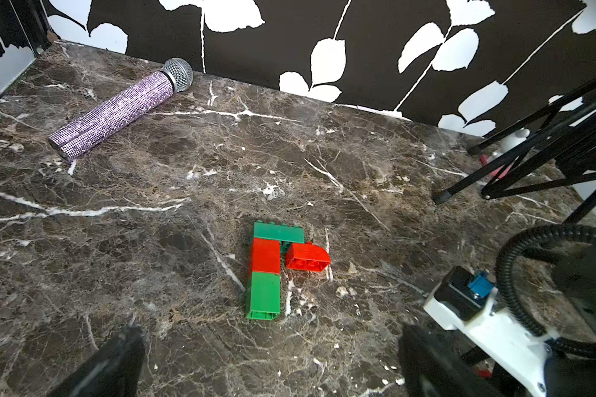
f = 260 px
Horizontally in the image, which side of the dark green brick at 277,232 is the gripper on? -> Left
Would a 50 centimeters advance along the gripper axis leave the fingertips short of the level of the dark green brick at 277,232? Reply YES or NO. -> NO
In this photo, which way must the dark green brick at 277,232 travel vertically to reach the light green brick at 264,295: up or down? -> Down
